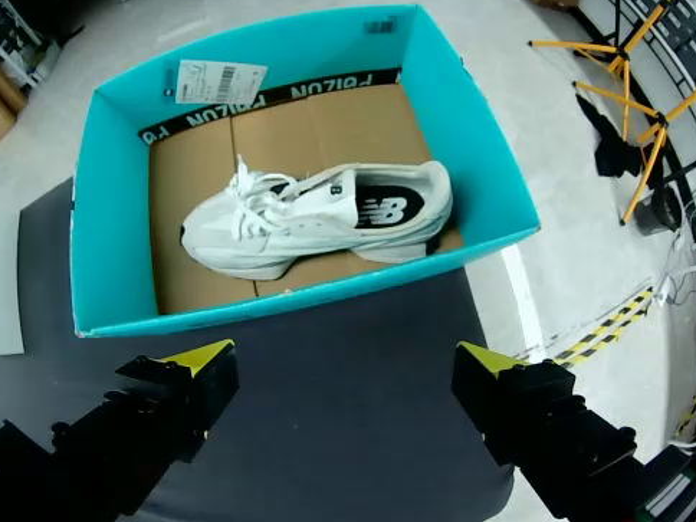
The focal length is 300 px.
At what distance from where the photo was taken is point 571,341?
42.75 inches

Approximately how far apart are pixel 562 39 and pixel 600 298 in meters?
1.939

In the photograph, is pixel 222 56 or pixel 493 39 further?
pixel 493 39

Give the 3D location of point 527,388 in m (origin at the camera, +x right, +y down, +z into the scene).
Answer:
(0.046, 0.034, 0.065)

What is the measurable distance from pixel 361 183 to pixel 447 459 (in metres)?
0.352

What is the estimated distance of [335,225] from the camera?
250 mm

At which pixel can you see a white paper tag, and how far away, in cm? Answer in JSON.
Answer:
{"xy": [204, 82], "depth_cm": 29.6}

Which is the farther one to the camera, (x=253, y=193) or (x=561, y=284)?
(x=561, y=284)

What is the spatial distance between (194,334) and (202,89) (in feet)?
1.005

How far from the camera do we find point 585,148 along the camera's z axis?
1247 millimetres

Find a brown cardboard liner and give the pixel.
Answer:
[200, 304]

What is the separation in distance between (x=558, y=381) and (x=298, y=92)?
0.425m

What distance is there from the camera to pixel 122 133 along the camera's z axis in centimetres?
29.3

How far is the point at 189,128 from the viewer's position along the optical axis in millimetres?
372

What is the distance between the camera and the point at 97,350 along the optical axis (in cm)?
32.6

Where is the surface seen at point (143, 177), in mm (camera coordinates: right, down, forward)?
(-287, -112, 345)

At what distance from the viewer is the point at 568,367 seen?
106.1cm

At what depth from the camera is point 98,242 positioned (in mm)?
237

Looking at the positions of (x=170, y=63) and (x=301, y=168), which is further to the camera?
(x=301, y=168)
